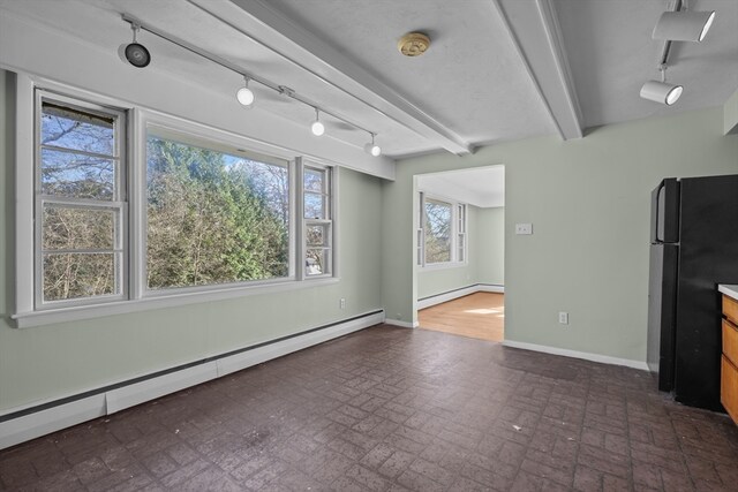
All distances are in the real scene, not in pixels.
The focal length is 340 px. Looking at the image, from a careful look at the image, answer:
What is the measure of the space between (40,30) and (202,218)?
5.23 feet

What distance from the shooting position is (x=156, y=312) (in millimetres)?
2744

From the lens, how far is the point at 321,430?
2268mm

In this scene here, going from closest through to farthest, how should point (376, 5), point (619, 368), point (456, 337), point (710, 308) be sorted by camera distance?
point (376, 5), point (710, 308), point (619, 368), point (456, 337)

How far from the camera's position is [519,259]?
158 inches

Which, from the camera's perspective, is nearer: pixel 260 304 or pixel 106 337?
pixel 106 337

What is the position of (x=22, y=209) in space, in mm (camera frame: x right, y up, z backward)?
(-2157, 230, -2094)

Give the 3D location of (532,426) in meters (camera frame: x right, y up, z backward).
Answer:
(1.11, -1.23, -2.29)

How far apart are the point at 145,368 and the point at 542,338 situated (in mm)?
3947

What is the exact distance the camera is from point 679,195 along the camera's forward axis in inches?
102

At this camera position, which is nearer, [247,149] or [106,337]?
[106,337]

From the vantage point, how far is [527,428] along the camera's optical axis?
228 centimetres

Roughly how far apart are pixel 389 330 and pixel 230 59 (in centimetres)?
377

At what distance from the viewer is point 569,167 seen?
12.1 feet

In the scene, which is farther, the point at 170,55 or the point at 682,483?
the point at 170,55

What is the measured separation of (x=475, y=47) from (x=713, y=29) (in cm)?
131

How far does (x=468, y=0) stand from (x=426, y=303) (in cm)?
549

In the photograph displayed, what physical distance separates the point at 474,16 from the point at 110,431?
11.2 ft

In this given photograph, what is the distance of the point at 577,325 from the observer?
366 centimetres

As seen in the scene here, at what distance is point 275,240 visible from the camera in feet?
12.6

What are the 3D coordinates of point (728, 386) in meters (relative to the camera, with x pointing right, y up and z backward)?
(2.43, -0.95, -2.27)

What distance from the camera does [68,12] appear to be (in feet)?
6.09

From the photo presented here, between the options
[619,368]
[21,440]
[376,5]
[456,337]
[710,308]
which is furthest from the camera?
[456,337]
